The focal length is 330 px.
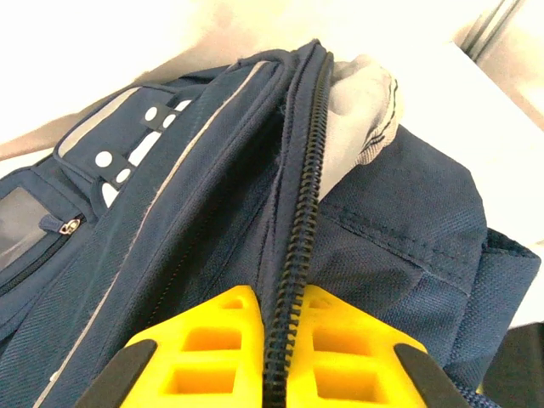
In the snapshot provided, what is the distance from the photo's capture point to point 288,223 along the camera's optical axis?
0.261 feet

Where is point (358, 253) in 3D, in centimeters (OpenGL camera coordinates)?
(2.7, -1.6, -10.4)

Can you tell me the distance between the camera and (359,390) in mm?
60

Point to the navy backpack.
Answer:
(171, 230)

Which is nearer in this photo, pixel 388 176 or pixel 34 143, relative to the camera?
pixel 388 176

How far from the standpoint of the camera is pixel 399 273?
0.337ft

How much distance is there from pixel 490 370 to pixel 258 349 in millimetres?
223

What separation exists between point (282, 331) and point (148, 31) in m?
0.357

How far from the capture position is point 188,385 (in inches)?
2.39

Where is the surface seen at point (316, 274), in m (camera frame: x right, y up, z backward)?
(0.014, -0.022, -0.101)

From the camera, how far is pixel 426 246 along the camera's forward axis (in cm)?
10.8

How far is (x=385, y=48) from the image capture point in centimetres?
50.7

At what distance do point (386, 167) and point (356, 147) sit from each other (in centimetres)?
2.5

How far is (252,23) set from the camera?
0.372 metres

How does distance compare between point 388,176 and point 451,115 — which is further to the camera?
point 451,115

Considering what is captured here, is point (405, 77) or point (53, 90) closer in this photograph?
point (53, 90)

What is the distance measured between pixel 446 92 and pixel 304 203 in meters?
0.524

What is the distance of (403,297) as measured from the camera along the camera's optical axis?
101 millimetres
